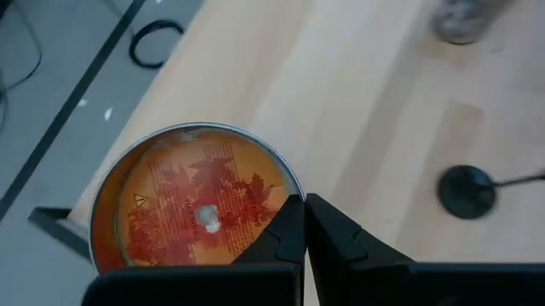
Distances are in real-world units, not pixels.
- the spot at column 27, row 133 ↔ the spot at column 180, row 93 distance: 162cm
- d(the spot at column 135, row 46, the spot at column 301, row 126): 147cm
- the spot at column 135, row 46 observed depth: 139cm
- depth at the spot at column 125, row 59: 141cm
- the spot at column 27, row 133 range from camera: 138cm
